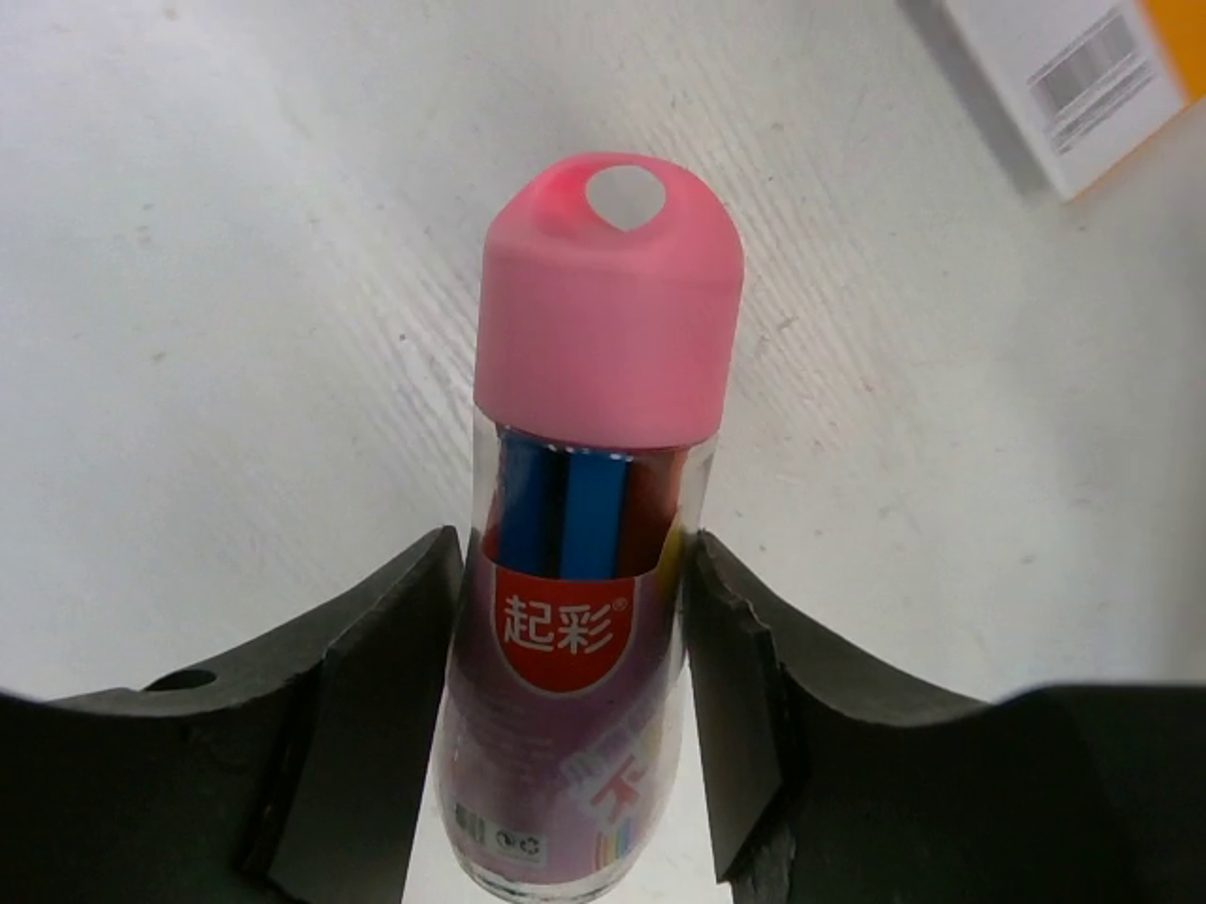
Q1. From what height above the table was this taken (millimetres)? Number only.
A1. 207

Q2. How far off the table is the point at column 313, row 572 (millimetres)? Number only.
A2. 0

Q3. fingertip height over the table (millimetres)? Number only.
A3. 72

